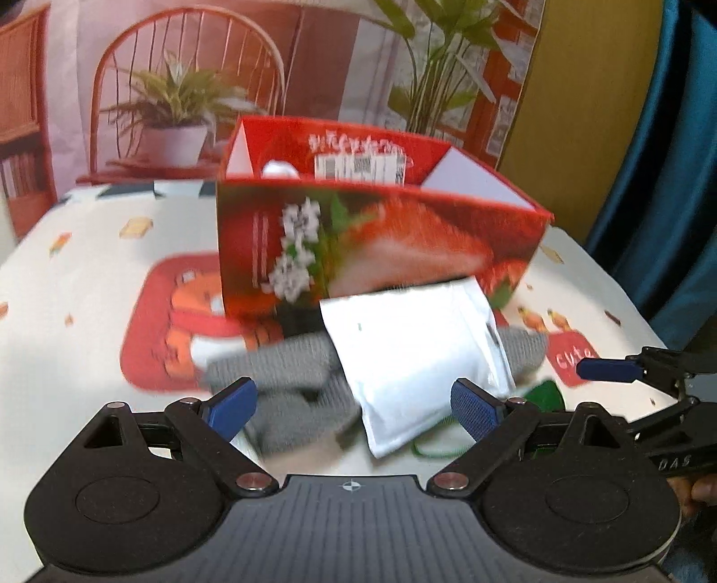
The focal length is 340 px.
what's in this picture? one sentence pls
A black gripper with blue pads reaches toward a table holding an open red box with a strawberry print, a white pouch-like item and a grey cloth.
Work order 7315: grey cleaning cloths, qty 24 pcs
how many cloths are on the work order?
The work order lists 24 pcs.
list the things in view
open red box, white pouch-like item, grey cloth, green item, table, black grippers, blue curtain, plants, chair
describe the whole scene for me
A table with a patterned white and red cover holds an open red box, with a white pouch-like item and a grey cloth in front of it. Black gripper jaws with blue pads are in the foreground, and another similar gripper comes in from the right. Behind the table are a backdrop showing a chair and potted plants, a mustard-coloured panel and a blue curtain.
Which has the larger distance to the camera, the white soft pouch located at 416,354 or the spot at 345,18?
The spot at 345,18.
